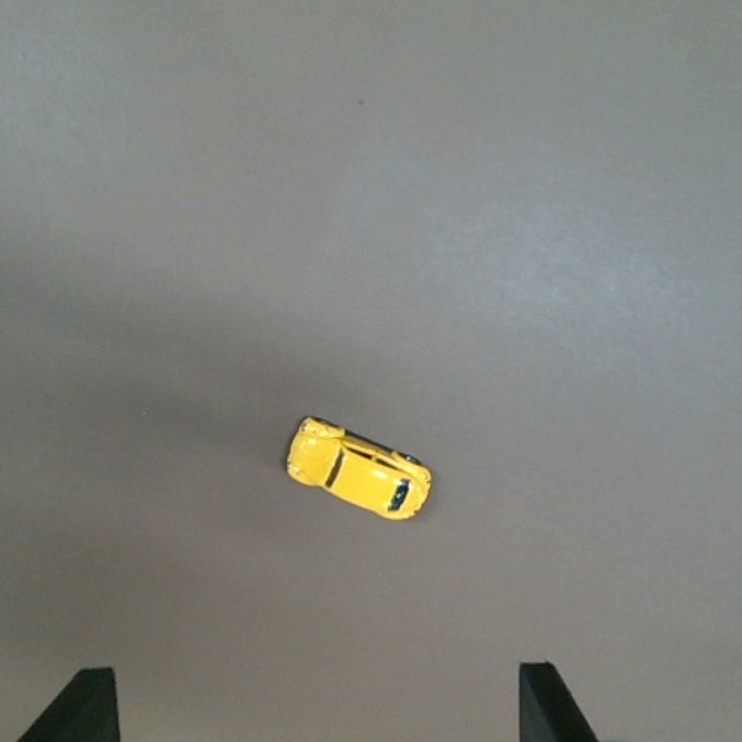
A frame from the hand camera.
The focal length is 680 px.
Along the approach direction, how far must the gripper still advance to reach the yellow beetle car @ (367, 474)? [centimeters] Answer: 31.2 cm from the fingertips.
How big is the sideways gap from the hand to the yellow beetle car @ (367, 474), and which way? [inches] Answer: Roughly 0.6 in to the right for the yellow beetle car @ (367, 474).
